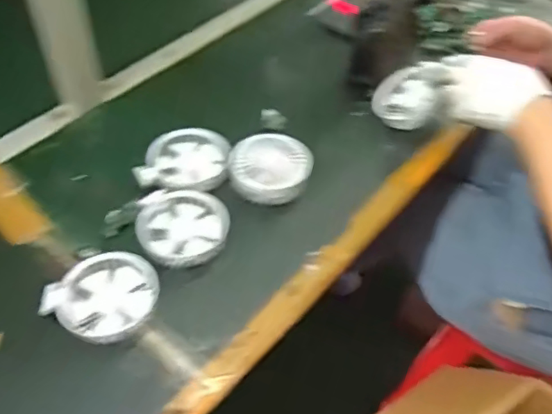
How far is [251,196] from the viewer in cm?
66.0

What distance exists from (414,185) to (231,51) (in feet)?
1.099

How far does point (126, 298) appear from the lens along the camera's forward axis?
56.6 cm

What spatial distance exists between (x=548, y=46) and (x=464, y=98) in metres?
0.224

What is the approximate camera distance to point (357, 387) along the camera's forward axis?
51.77 inches

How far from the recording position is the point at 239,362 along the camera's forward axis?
1.812 ft

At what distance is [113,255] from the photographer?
22.78 inches

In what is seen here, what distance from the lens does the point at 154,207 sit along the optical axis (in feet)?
2.042

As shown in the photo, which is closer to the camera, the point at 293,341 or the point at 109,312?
the point at 109,312

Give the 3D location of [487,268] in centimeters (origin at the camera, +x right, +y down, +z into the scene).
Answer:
(29.1, 8.5, 76.6)

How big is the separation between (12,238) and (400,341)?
933mm

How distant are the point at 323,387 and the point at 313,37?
79.7 cm

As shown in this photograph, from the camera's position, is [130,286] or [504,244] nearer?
[130,286]

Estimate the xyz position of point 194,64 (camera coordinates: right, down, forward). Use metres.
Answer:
(-0.114, -0.200, 0.783)

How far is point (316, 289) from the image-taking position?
0.600 meters

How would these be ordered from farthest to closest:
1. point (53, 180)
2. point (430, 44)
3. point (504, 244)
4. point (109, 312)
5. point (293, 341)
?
point (293, 341)
point (430, 44)
point (504, 244)
point (53, 180)
point (109, 312)

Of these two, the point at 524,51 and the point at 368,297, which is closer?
the point at 524,51

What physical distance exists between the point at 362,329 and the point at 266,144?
0.746 m

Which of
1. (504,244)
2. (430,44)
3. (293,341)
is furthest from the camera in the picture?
(293,341)

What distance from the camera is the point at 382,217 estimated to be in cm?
66.5

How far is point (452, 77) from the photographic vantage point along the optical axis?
675mm

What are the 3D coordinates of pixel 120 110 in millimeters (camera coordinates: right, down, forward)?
(-198, -124, 717)

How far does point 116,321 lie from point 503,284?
0.504 m
